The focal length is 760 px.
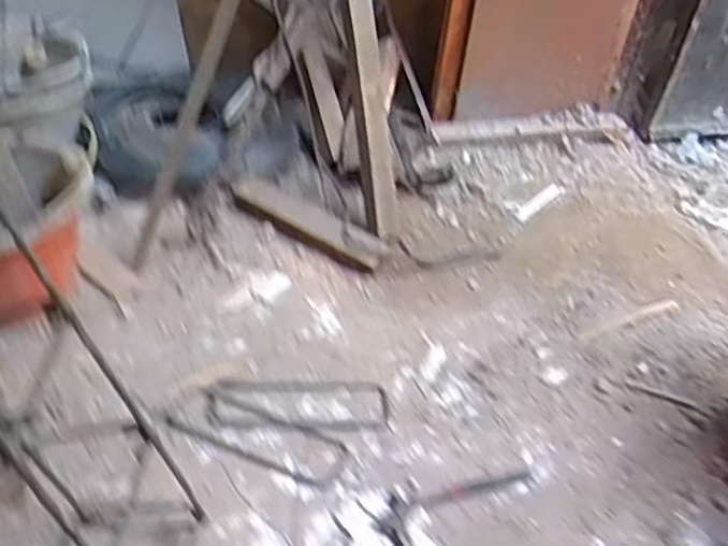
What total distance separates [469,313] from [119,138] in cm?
73.0

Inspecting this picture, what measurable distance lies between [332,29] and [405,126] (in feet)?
0.815

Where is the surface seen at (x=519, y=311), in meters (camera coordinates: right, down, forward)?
(0.260, 0.064, 1.268)

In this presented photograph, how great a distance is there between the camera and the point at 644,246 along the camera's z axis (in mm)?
1433

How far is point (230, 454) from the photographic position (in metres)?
0.993

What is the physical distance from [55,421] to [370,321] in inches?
19.01

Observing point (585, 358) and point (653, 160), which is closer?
point (585, 358)

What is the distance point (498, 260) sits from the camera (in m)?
1.348

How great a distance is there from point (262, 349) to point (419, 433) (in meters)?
0.269

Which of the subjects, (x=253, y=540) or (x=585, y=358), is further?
(x=585, y=358)

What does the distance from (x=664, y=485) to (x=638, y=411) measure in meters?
0.126

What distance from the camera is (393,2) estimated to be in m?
1.608

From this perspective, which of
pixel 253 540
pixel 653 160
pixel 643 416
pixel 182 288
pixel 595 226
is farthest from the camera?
pixel 653 160

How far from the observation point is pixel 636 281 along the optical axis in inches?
53.12

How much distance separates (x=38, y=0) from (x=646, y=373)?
1.275m

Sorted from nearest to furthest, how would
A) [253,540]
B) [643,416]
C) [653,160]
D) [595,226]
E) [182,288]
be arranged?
[253,540]
[643,416]
[182,288]
[595,226]
[653,160]

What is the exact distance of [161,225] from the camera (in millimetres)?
1335

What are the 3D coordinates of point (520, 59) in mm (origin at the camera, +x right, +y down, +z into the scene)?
(327, -446, 1582)

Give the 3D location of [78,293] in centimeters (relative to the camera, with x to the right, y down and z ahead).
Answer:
(-44.5, 3.3, 118.3)

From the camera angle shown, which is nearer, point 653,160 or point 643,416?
point 643,416

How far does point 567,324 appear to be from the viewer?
1.255 m

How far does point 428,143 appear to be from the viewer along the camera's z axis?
1532 millimetres

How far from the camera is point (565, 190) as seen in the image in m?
1.528
